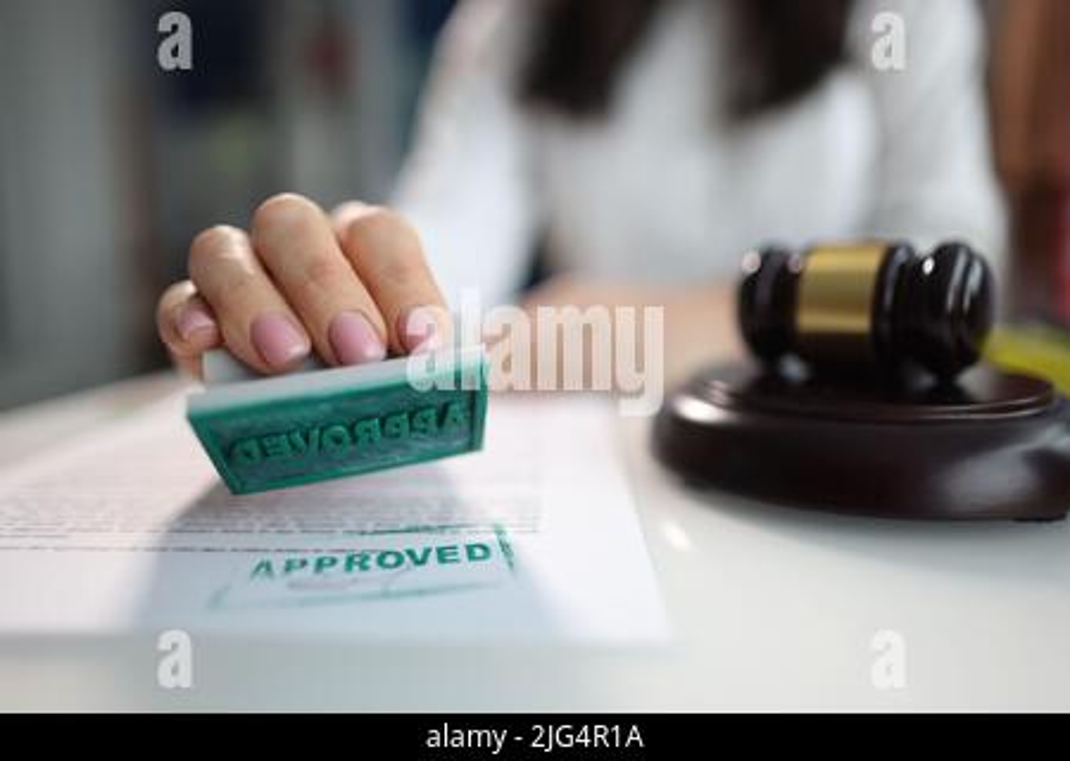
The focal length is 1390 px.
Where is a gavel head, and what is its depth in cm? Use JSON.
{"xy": [869, 307], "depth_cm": 40.6}
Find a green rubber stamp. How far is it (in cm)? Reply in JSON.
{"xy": [338, 417], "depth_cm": 35.4}
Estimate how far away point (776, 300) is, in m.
0.434
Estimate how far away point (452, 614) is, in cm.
32.1
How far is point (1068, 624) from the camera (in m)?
0.327
